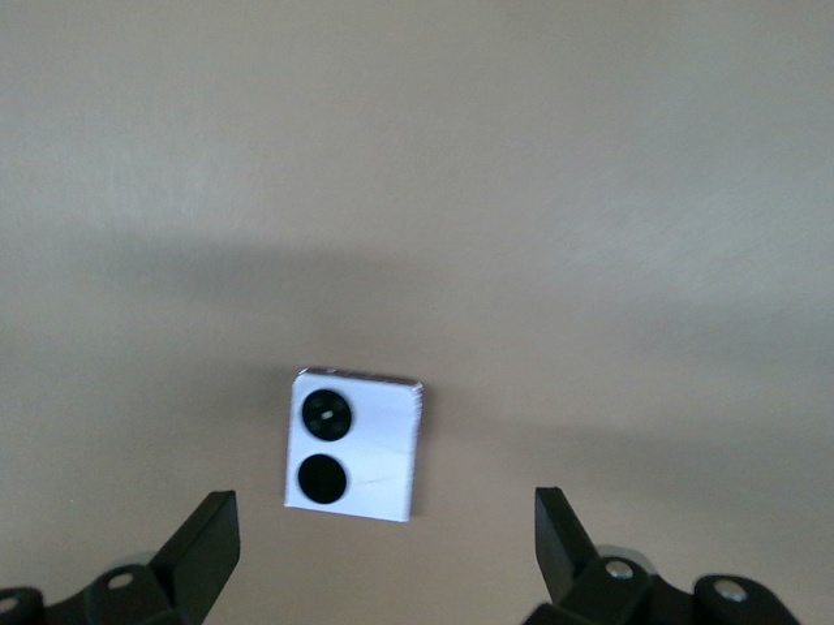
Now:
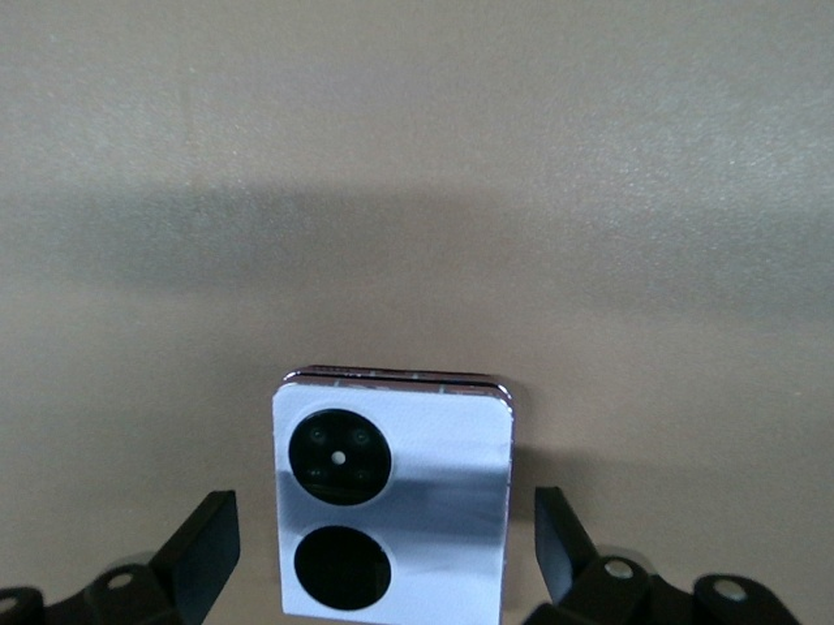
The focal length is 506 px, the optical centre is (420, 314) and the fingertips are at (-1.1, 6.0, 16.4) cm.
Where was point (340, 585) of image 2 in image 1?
[321, 487]
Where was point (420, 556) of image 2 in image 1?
[365, 473]
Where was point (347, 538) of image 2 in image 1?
[327, 460]
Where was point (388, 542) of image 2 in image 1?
[349, 463]
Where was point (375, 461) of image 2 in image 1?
[345, 418]
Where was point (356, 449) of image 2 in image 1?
[336, 411]
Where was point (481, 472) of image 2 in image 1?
[400, 426]
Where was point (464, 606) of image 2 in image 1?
[386, 503]
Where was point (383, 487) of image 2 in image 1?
[348, 432]
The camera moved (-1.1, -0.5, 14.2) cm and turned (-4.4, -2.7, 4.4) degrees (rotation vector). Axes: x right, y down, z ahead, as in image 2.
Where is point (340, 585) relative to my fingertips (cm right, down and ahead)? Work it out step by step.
Match in image 1: (321, 487)
Lens distortion: small
Corrected for the turn = (321, 487) rotated by (4.4, 2.7, -4.4) degrees = (359, 449)
Disparity in y = 449 - 585 = -136 px
Pixels from centre = 449 - 314 = 135 px
Depth = (focal length * move down - pixels from centre * move ahead) / disparity = (506 * (-0.5) - 135 * 14.2) / (-136) = (-253 - 1917) / (-136) = -2170 / (-136) = 16.0 cm
Right of the camera = (x - centre x) * depth / focal length = (340 - 420) * 16.0 / 506 = -2.5 cm
Down from the camera = (y - centre y) * depth / focal length = (585 - 314) * 16.0 / 506 = 8.6 cm
From the fingertips = (right, down, depth) - fingertips = (-2.5, 8.6, 16.0) - (-1.1, 6.0, 16.4) = (-1.4, 2.6, -0.4) cm
Between the fingers? no
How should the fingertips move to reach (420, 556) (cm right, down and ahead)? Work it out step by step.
Match in image 1: (365, 473)
Lens distortion: small
Corrected for the turn = (365, 473) rotated by (4.4, 2.7, -4.4) degrees = (400, 434)
Disparity in y = 434 - 556 = -122 px
Pixels from centre = 434 - 314 = 120 px
Depth = (focal length * move down - pixels from centre * move ahead) / disparity = (506 * (-0.5) - 120 * 14.2) / (-122) = (-253 - 1704) / (-122) = -1957 / (-122) = 16.0 cm
Right of the camera = (x - centre x) * depth / focal length = (420 - 420) * 16.0 / 506 = 0.0 cm
Down from the camera = (y - centre y) * depth / focal length = (556 - 314) * 16.0 / 506 = 7.7 cm
From the fingertips = (right, down, depth) - fingertips = (0.0, 7.7, 16.0) - (-1.1, 6.0, 16.4) = (1.1, 1.7, -0.4) cm
Between the fingers? maybe
